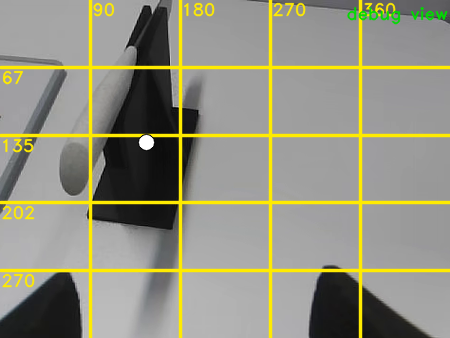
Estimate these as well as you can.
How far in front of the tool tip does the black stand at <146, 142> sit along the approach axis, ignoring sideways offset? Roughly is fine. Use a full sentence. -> The approach-axis offset between the TCP and the black stand at <146, 142> is 11in.
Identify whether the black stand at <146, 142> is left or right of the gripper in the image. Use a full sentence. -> For alignment with the black stand at <146, 142>, the direction of travel is left.
